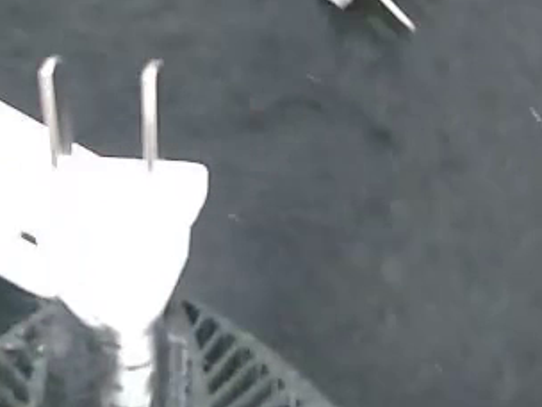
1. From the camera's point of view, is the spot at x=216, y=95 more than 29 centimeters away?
No
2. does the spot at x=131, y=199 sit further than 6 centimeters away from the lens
Yes
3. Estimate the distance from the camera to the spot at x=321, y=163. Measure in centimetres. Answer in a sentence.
I'd say 18.6 centimeters.
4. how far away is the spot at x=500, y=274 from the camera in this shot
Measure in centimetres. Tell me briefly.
19.2 centimeters from the camera.
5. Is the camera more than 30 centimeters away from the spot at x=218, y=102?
No
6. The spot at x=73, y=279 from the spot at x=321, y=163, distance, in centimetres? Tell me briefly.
Around 9.2 centimeters, point to point.
